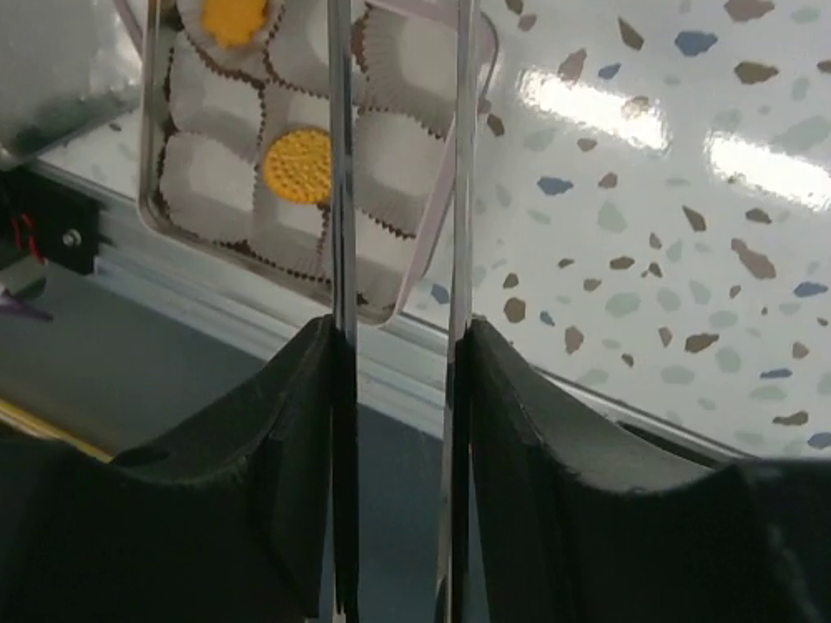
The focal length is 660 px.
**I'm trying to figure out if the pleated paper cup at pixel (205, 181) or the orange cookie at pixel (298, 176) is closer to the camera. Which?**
orange cookie

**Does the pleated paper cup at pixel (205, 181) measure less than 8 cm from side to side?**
yep

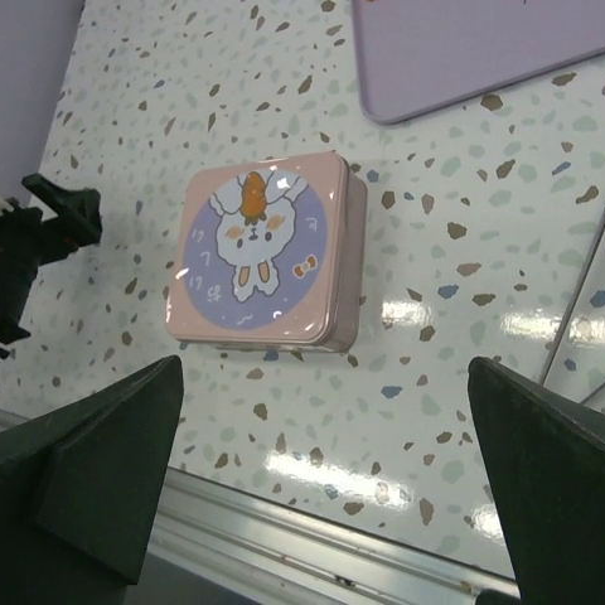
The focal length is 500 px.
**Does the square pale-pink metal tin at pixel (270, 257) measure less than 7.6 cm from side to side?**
nope

